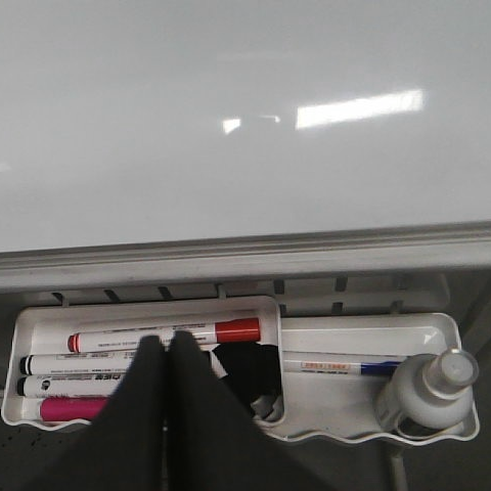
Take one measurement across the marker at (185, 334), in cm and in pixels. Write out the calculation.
Actual size ~ 14.2 cm
Opposite edges: (67, 342), (259, 329)
Size in the image = sqrt((259 - 67)**2 + (342 - 329)**2) = 192 px
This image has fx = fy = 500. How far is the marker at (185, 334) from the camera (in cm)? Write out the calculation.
Distance = focal length * actual size / size in the image = 500 * 14.2 / 192 = 37.0 cm
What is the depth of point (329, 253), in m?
0.205
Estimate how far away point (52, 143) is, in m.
0.214
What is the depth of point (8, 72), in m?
0.209
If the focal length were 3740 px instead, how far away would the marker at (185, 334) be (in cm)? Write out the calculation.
Distance = focal length * actual size / size in the image = 3740 * 14.2 / 192 = 276.6 cm
